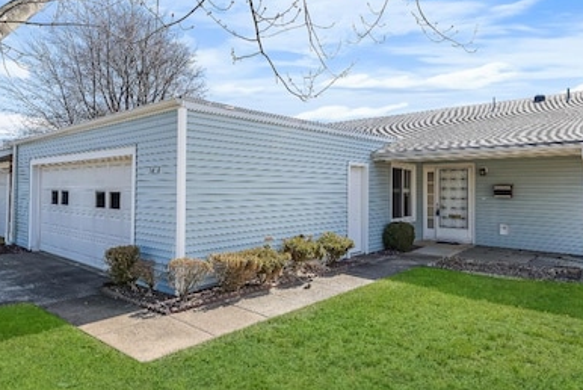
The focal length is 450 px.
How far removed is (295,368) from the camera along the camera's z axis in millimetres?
4406

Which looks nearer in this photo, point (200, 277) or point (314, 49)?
point (314, 49)

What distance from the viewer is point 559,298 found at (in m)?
7.08

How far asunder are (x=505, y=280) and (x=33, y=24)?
8.09 m

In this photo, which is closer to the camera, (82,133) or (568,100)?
(82,133)

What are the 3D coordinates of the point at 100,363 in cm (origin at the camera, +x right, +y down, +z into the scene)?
(-189, 165, 437)

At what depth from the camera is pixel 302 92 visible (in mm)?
4026

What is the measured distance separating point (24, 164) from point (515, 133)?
12.3 m

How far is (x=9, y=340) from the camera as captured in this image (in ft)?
15.9

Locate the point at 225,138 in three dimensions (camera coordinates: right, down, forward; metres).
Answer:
(-1.13, -0.97, 7.56)

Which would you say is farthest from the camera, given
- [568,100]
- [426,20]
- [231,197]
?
[568,100]

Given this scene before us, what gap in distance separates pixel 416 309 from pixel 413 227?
6150 mm

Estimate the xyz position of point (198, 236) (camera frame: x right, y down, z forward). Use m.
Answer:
(-1.51, 0.66, 7.19)

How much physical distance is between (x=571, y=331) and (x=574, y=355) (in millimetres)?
829

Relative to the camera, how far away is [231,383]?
4.04m

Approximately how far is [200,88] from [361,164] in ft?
42.7

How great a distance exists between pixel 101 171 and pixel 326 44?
256 inches

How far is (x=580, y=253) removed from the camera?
10736mm

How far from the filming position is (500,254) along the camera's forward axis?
1087 cm

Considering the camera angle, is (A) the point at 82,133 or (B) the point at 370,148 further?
(B) the point at 370,148

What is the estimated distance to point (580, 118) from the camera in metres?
11.2

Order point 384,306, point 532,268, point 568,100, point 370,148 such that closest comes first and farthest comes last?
point 384,306, point 532,268, point 370,148, point 568,100

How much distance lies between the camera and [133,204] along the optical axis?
7721 millimetres
